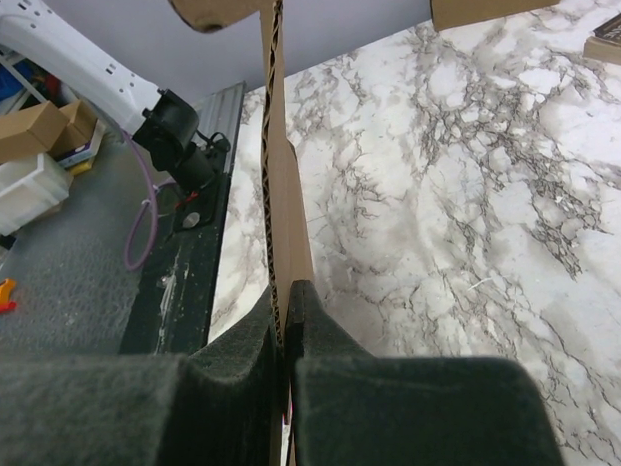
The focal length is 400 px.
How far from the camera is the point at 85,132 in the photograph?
2.727 feet

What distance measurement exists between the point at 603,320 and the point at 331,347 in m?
0.329

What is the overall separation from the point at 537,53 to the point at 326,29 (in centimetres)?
37.6

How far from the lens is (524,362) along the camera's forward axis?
31.5cm

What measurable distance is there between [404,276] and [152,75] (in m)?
0.694

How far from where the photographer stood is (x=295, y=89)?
28.66 inches

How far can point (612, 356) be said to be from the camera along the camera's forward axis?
0.295m

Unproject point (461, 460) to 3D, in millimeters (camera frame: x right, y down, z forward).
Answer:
(11, 17, 29)

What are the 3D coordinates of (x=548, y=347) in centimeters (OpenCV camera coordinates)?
(19.2, 9.3, 31.5)

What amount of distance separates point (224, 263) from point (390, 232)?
221mm

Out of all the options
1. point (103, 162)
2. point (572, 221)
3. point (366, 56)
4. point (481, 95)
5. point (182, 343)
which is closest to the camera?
point (572, 221)

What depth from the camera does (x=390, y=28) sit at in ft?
2.433

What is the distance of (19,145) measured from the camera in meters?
0.732

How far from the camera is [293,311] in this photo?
0.350 ft

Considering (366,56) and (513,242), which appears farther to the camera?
(366,56)

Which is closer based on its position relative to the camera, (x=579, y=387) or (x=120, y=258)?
(x=579, y=387)

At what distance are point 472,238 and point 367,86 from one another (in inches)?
13.77

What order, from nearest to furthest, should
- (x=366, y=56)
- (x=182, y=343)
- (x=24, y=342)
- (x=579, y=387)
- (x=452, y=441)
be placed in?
(x=452, y=441), (x=579, y=387), (x=182, y=343), (x=24, y=342), (x=366, y=56)

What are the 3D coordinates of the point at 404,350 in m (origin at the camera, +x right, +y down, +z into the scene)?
(0.086, 0.108, 0.359)

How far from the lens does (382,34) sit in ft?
2.457

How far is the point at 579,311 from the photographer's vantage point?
12.70 inches

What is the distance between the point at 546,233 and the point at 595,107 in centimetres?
18.4

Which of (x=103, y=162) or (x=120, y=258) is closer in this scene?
(x=120, y=258)
